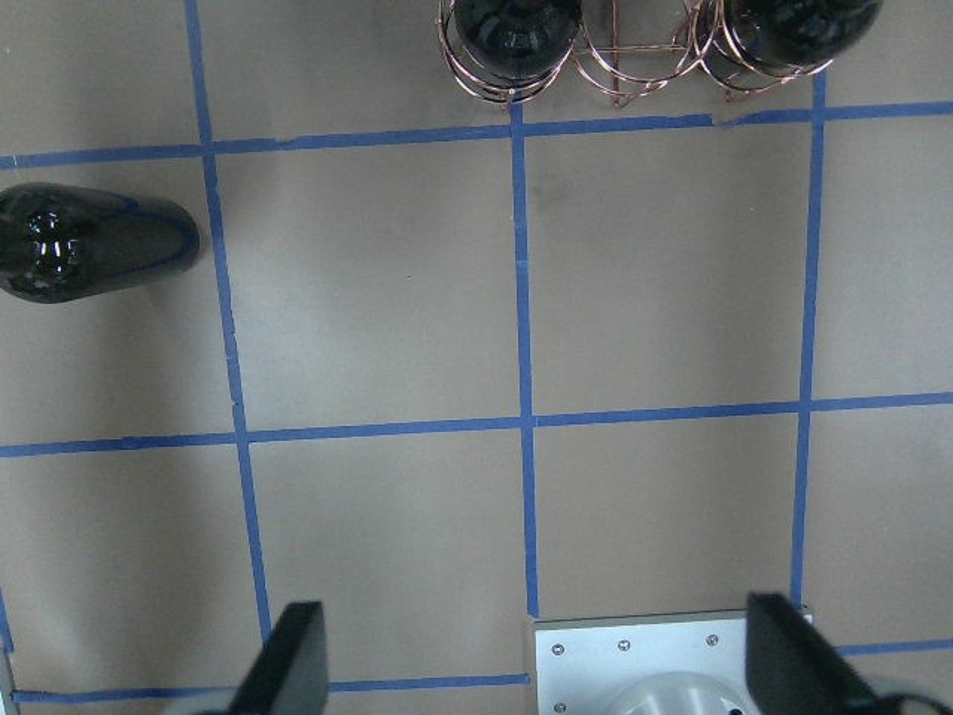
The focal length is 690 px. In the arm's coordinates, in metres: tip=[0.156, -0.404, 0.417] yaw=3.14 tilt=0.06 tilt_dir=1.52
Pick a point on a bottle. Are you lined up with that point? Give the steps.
Bottle: at (75, 242)
Where the gripper would land: (497, 350)
Offset right in the image ≈ -0.245 m
Offset up in the image ≈ 0.092 m
Image right, in the arm's axes = (cos(yaw), sin(yaw)) = (cos(3.14), sin(3.14)) = (-1.000, 0.002)
Image up, in the arm's axes = (-sin(yaw), cos(yaw)) = (-0.002, -1.000)
Move = offset right × image right + offset up × image up = -0.245 × (-1.000, 0.002) + 0.092 × (-0.002, -1.000) = (0.245, -0.092) m
Goal = tip + move = (0.156, -0.404) + (0.245, -0.092) = (0.401, -0.496) m
Length of the move = √(0.245² + (-0.092)²) = 0.262 m
Lined up (within 0.02 m)? 0.262 ≥ 0.02, so no
